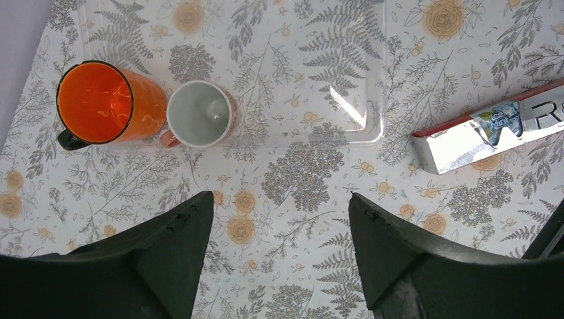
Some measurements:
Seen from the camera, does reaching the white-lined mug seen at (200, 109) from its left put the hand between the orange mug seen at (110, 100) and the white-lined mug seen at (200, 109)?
yes
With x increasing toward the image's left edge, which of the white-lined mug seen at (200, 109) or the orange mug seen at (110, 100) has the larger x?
the orange mug
